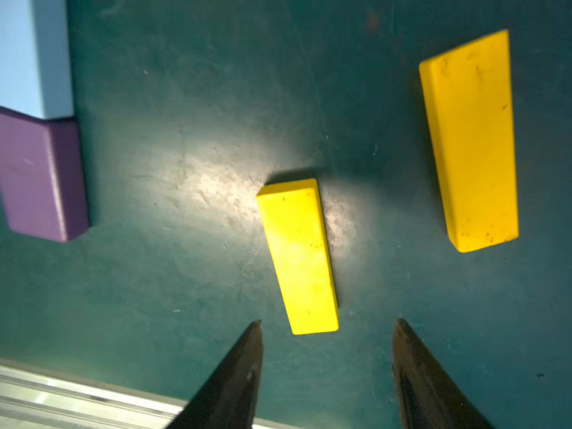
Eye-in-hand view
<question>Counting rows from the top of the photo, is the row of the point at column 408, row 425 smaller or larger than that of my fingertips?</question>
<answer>larger</answer>
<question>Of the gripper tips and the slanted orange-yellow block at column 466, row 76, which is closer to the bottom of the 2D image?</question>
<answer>the gripper tips</answer>
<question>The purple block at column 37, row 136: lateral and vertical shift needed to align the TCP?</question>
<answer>12.9 cm left, then 6.6 cm up</answer>
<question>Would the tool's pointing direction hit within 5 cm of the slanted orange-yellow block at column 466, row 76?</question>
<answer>no</answer>
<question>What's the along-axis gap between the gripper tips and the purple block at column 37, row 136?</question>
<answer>about 4.6 cm</answer>
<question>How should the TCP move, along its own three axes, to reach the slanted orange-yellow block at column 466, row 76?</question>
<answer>5.8 cm right, then 8.8 cm up, then 4.6 cm forward</answer>
